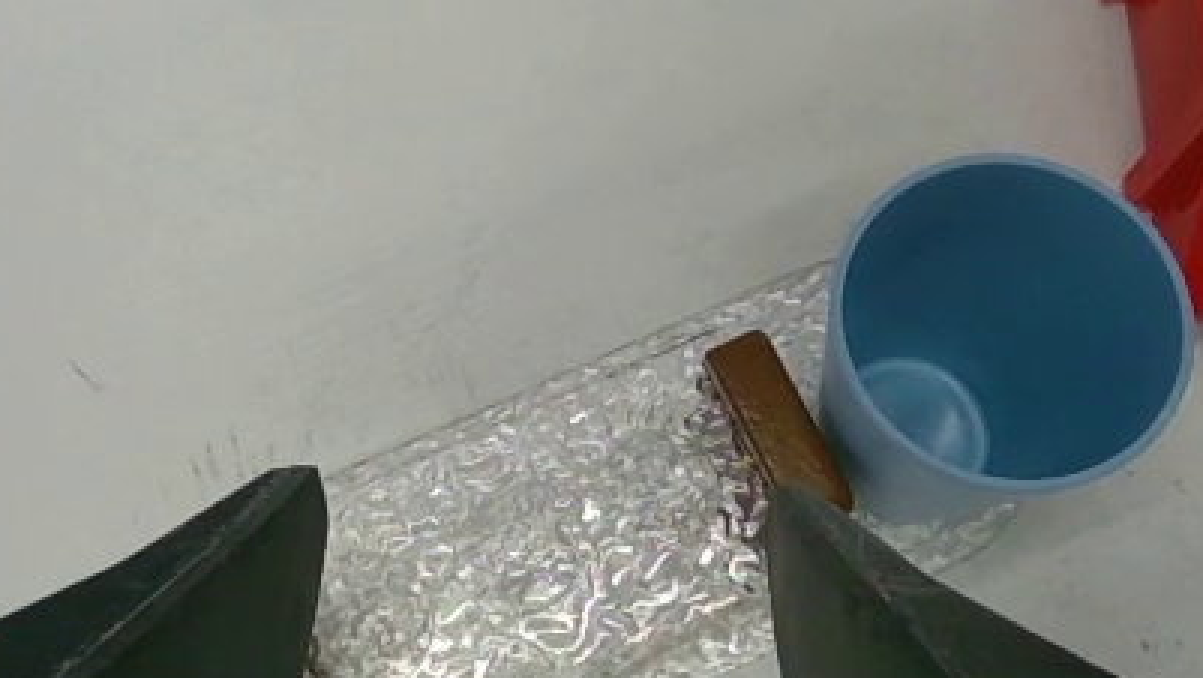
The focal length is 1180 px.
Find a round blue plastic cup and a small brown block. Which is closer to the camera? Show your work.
Round blue plastic cup: at (1009, 343), depth ~ 37.2 cm
Small brown block: at (781, 439), depth ~ 33.1 cm
Depths: 33.1 < 37.2
Answer: small brown block
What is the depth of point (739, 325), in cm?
42.7
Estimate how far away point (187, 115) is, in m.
0.467
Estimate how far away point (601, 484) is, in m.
0.413
